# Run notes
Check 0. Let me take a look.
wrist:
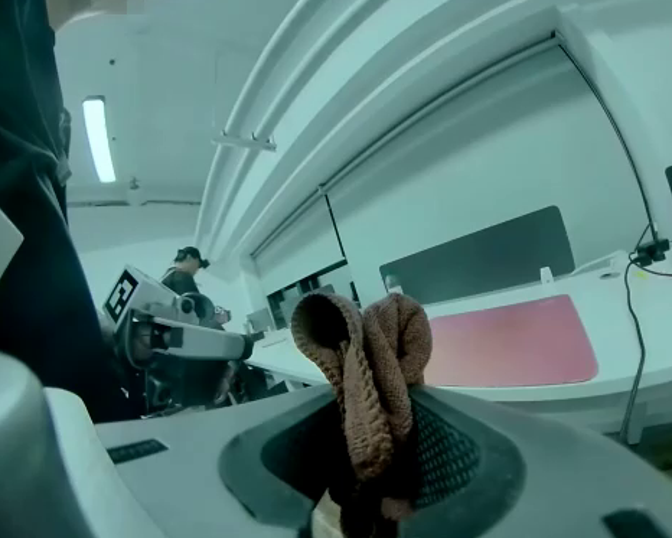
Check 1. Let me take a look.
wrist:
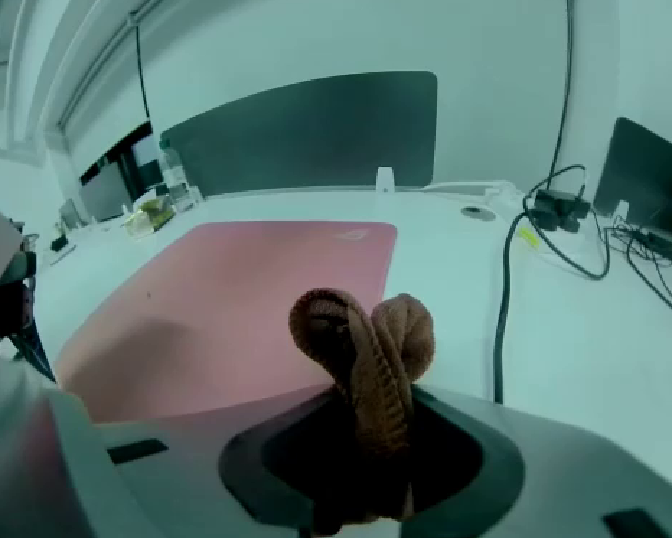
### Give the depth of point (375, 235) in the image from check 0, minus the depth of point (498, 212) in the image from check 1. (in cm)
108.9 cm

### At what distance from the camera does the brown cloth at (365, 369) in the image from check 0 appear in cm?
~8.1 cm

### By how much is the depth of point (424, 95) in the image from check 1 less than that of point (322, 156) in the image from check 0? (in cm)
107.6 cm

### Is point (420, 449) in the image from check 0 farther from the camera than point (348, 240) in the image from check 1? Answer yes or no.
No

